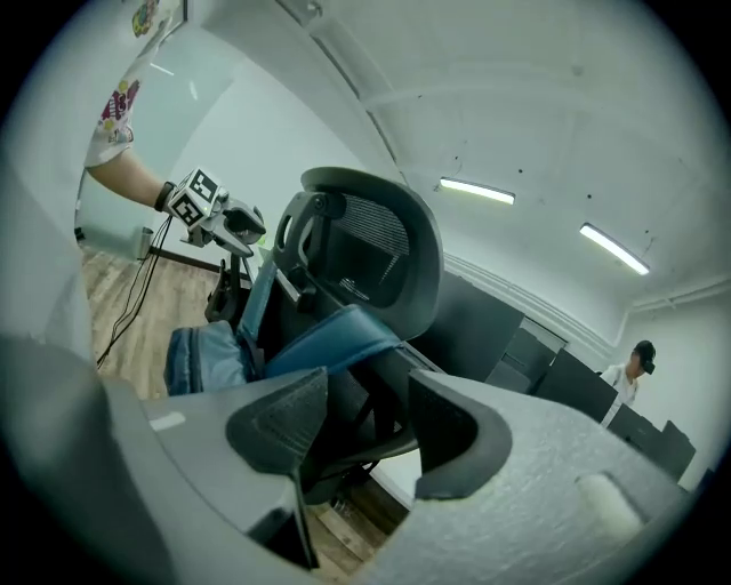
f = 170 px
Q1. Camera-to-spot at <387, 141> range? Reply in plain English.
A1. That's 8.4 ft.

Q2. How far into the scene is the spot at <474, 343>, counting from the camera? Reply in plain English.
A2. I'd say 1.6 ft.

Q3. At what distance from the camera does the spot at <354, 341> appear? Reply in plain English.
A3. That's 0.6 ft.

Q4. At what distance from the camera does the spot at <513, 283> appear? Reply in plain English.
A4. 7.9 ft.

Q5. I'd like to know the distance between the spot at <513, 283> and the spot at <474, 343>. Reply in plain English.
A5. Roughly 9.5 ft in a straight line.

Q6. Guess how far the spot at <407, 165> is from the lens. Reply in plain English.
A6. Its depth is about 9.7 ft.

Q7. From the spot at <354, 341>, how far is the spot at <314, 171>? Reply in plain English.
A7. 0.7 ft

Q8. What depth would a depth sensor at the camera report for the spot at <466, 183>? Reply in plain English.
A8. It's roughly 6.5 ft from the lens.

